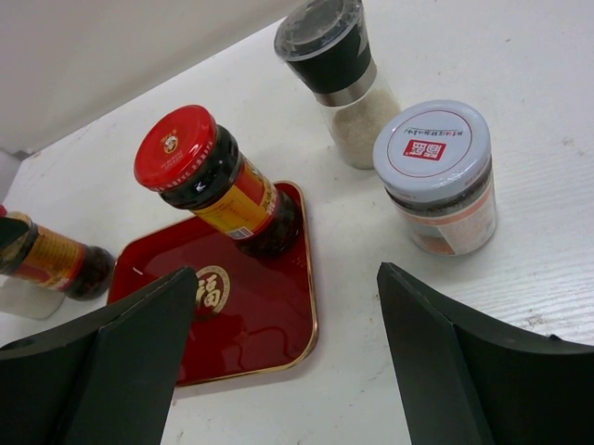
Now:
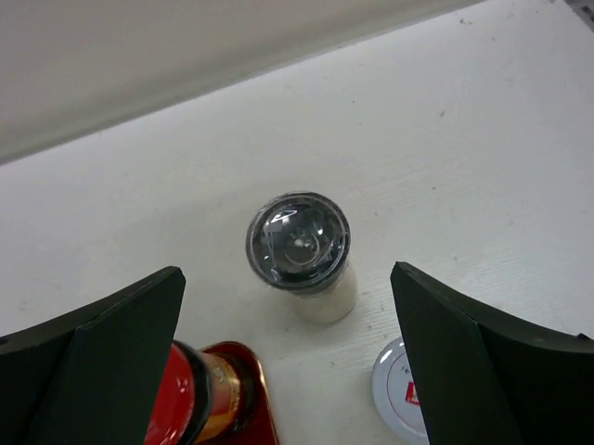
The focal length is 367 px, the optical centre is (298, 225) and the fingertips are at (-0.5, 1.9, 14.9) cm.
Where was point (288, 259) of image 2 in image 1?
[303, 35]
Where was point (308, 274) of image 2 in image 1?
[319, 43]
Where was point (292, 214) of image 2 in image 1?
[314, 4]
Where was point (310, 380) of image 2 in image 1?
[350, 218]
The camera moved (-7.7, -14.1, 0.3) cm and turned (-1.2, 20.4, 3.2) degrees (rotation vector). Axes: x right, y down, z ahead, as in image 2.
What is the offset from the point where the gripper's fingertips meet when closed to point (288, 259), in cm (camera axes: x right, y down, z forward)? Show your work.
In image 1: (303, 35)
Lens distortion: small
With the camera's turn undone = (303, 35) rotated by (1.2, -20.4, -3.2) degrees = (154, 16)
Disparity in y = 16 - 259 = -243 px
Pixels from centre = 16 - 225 = -209 px
Depth = (focal length * move down - pixels from centre * move ahead) / disparity = (367 * (-14.1) - (-209) * 0.3) / (-243) = (-5174.7 - (-62.7)) / (-243) = -5112 / (-243) = 21.0 cm
Right of the camera = (x - centre x) * depth / focal length = (288 - 298) * 21.0 / 367 = -0.6 cm
Down from the camera = (y - centre y) * depth / focal length = (259 - 225) * 21.0 / 367 = 1.9 cm
Offset = (right, down, depth) - fingertips = (-0.6, 1.9, 21.0) - (-0.5, 1.9, 14.9) = (-0.1, 0.0, 6.1) cm
If I closed now, would that point be between the fingertips? no
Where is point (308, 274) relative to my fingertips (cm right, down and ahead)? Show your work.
In image 1: (319, 43)
Lens distortion: small
With the camera's turn undone = (319, 43) rotated by (1.2, -20.4, -3.2) degrees = (173, 27)
Disparity in y = 27 - 274 = -247 px
Pixels from centre = 27 - 225 = -198 px
Depth = (focal length * move down - pixels from centre * move ahead) / disparity = (367 * (-14.1) - (-198) * 0.3) / (-247) = (-5174.7 - (-59.4)) / (-247) = -5115.3 / (-247) = 20.7 cm
Right of the camera = (x - centre x) * depth / focal length = (308 - 298) * 20.7 / 367 = 0.6 cm
Down from the camera = (y - centre y) * depth / focal length = (274 - 225) * 20.7 / 367 = 2.8 cm
Offset = (right, down, depth) - fingertips = (0.6, 2.8, 20.7) - (-0.5, 1.9, 14.9) = (1.1, 0.9, 5.8) cm
If I closed now, would that point be between the fingertips? no
